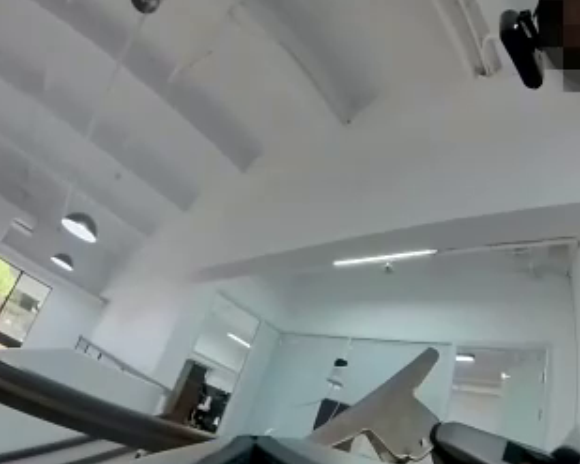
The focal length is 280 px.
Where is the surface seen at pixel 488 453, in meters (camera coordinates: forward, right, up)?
(0.151, 0.158, -0.154)

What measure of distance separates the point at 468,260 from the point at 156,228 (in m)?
4.617

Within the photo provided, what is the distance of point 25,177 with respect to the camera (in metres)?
3.938

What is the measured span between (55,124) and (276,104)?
3032 millimetres

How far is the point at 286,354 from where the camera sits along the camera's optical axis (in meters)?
3.641

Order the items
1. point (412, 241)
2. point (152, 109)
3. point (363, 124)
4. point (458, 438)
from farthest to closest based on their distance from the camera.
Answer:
point (152, 109)
point (363, 124)
point (412, 241)
point (458, 438)

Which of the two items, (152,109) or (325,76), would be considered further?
(152,109)

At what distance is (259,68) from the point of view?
2462 millimetres

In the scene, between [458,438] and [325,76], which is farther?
[325,76]

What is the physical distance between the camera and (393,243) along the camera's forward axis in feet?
5.041

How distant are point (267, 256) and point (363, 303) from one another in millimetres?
1875

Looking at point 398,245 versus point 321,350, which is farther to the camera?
point 321,350

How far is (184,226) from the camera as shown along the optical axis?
3.671 m

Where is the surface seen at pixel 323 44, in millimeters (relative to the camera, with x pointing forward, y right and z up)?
(2156, 289, 1489)

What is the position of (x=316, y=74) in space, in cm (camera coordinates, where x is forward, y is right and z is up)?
(228.8, 23.1, 129.4)

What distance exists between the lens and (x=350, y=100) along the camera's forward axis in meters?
2.485

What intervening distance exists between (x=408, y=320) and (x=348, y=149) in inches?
76.67

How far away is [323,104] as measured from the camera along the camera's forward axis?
242.0cm

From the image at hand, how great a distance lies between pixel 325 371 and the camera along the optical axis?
10.314 feet

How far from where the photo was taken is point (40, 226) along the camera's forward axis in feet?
14.642

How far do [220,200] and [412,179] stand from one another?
2.296 metres

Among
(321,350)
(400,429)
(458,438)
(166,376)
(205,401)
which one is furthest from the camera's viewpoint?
(205,401)

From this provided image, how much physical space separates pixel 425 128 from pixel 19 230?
6369mm
